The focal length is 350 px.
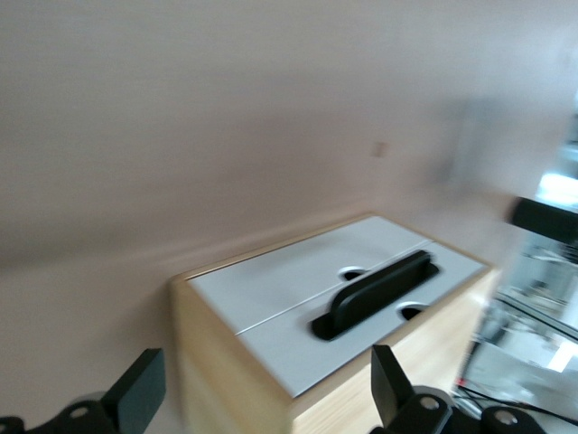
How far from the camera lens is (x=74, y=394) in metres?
0.36

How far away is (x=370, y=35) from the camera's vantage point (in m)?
0.43

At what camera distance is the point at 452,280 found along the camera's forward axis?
40.8cm

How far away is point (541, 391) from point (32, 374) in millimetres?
934

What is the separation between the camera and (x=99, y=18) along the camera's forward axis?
0.25m

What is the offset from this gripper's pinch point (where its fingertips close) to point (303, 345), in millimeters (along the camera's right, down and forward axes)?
(21, 47, 141)

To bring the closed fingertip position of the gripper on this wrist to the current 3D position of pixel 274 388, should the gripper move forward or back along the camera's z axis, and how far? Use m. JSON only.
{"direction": "forward", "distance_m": 0.101}

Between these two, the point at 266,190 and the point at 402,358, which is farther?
the point at 266,190

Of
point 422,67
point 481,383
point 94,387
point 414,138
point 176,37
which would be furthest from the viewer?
point 481,383

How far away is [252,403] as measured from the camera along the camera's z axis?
0.29m

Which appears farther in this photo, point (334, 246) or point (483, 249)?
point (483, 249)

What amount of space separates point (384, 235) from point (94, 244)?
36.7 centimetres

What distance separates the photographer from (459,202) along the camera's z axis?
0.82m

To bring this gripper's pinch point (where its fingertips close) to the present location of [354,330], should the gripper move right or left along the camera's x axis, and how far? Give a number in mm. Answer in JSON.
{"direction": "right", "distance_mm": 69}

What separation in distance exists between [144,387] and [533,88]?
1.04m

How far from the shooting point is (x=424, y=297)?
377mm

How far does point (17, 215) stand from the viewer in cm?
26.7

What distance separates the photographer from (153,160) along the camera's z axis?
1.048 feet

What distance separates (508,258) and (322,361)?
1.34 meters

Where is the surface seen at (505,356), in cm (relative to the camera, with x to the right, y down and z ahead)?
(51.5, 32.7, 83.6)

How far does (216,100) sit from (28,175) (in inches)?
6.59

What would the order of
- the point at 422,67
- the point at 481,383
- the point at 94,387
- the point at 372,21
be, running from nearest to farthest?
the point at 94,387 → the point at 372,21 → the point at 422,67 → the point at 481,383

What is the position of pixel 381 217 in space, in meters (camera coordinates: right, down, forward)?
(0.144, -0.005, 0.561)

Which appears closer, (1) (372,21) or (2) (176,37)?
(2) (176,37)

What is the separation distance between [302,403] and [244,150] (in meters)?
0.25

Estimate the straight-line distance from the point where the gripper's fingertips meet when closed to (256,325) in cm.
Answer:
16.5

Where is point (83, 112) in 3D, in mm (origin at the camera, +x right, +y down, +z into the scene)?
(-162, -84, 269)
